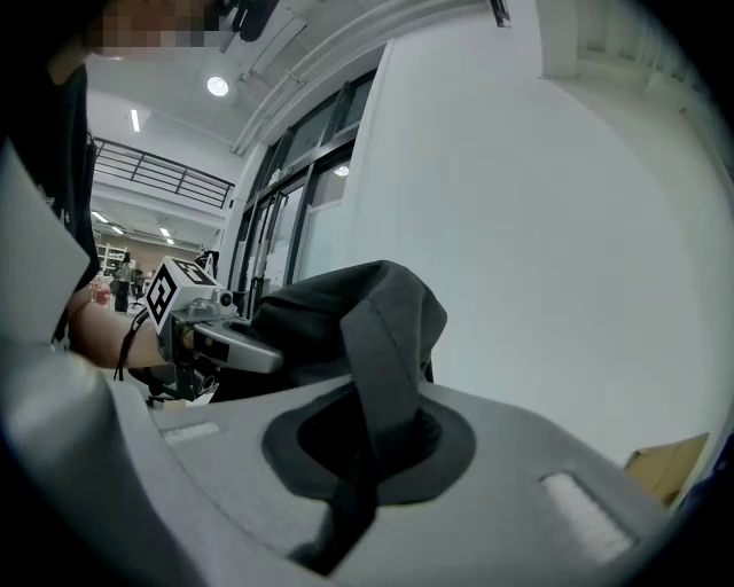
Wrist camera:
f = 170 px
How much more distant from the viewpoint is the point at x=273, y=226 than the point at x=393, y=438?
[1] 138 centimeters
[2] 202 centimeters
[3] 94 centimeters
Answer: 2
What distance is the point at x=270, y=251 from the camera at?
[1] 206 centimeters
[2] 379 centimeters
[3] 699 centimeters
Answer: 1
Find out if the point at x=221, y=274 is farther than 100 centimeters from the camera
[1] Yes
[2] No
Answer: 1
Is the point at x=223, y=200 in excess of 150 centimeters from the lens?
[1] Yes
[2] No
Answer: 1
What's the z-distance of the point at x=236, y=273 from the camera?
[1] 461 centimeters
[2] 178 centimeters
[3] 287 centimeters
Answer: 3
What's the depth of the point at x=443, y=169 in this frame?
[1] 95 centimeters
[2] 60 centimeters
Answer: 2
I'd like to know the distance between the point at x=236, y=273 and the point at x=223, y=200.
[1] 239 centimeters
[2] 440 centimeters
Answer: 1
